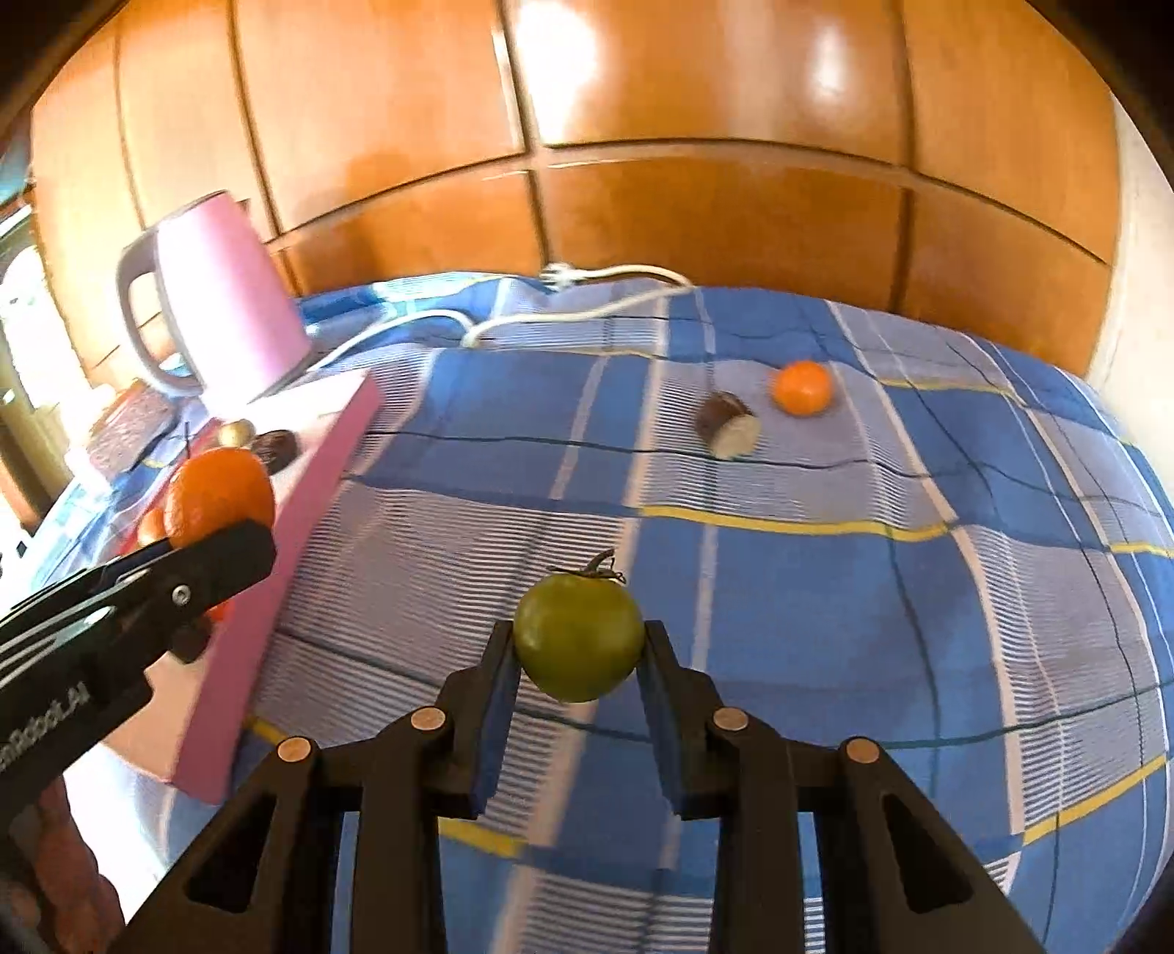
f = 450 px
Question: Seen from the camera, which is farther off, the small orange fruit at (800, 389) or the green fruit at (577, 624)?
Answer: The small orange fruit

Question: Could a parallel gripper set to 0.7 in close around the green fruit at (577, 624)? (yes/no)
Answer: No

